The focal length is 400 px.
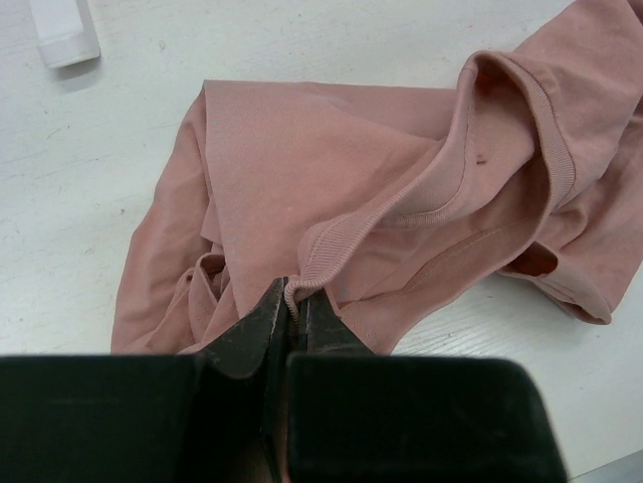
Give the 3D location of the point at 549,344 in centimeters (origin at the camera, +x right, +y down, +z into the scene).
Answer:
(14.9, 6.3, 24.7)

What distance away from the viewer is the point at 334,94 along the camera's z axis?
23.7 cm

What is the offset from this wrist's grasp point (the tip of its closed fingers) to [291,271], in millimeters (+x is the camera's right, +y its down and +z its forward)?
(-4, -5, 25)

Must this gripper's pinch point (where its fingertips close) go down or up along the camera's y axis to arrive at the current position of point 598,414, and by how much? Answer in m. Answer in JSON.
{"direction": "down", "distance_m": 0.087}

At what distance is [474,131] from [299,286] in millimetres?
116

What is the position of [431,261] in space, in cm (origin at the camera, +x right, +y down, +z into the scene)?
(5.9, 0.8, 19.7)

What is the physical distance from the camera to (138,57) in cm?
26.9

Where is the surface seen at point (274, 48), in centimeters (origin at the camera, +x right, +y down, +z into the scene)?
(-2.7, -13.7, 27.4)

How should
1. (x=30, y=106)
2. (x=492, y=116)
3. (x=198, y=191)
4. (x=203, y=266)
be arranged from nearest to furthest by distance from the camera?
(x=492, y=116) < (x=203, y=266) < (x=198, y=191) < (x=30, y=106)

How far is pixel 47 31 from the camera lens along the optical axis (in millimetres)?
248

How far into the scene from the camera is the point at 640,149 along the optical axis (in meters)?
0.224

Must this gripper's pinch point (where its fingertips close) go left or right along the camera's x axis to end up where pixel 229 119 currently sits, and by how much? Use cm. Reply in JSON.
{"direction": "left", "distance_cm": 4.0}

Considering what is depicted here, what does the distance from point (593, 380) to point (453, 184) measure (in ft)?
0.599

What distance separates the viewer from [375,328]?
0.192 m

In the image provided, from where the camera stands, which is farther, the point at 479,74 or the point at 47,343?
the point at 47,343

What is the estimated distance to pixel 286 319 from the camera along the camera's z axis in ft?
0.378

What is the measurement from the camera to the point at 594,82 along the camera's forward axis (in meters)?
0.191

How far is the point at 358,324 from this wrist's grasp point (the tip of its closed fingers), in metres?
0.054

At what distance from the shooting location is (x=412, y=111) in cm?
23.5

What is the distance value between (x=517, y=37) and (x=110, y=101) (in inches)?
11.44

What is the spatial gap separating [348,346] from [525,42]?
204 millimetres

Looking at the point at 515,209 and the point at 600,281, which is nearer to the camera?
the point at 515,209

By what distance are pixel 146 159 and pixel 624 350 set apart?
33.1cm

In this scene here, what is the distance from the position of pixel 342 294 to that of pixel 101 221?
169mm

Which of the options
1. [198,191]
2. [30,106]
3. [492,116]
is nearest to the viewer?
[492,116]

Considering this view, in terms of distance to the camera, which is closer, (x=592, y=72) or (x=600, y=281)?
(x=592, y=72)

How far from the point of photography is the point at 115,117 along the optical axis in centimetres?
26.2
